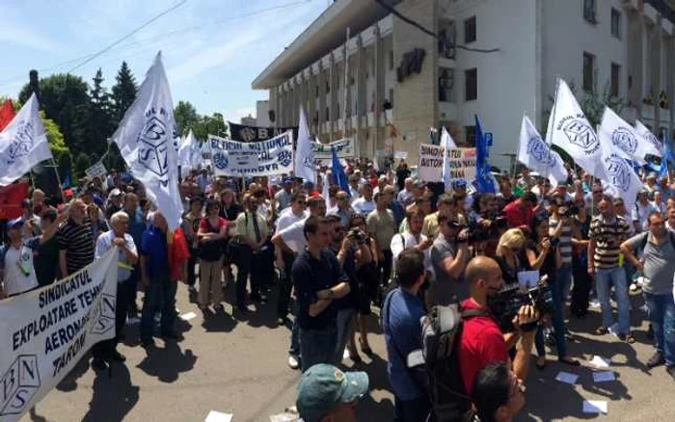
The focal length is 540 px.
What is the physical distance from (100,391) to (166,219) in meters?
1.95

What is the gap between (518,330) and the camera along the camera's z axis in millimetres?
3295

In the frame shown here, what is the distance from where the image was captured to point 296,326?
632cm

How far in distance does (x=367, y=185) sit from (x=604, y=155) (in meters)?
4.10

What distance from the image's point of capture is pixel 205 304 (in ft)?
28.2

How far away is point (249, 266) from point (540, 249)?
4628 millimetres

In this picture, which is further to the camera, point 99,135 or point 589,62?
point 99,135

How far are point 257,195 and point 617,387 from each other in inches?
239

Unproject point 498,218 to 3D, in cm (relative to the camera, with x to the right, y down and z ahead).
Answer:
(195, 9, 655)

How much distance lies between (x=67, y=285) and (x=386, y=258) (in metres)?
5.07

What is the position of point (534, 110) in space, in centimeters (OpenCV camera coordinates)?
(1046, -534, 2855)

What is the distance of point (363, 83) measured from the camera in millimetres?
41656

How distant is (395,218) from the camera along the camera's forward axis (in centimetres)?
953

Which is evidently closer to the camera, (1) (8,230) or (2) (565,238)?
(1) (8,230)

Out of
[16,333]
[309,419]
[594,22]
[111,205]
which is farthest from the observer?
[594,22]

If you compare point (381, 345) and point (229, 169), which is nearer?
point (381, 345)

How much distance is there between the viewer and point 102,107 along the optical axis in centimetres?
6206

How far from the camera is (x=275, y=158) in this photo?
11.6m

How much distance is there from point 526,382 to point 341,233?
8.55ft

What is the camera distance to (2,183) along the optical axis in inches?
295

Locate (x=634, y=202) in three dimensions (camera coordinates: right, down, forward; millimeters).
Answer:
(4916, -136, 8922)

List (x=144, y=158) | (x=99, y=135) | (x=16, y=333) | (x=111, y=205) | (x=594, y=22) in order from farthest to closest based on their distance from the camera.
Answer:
(x=99, y=135)
(x=594, y=22)
(x=111, y=205)
(x=144, y=158)
(x=16, y=333)

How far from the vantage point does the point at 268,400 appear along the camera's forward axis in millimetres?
5523
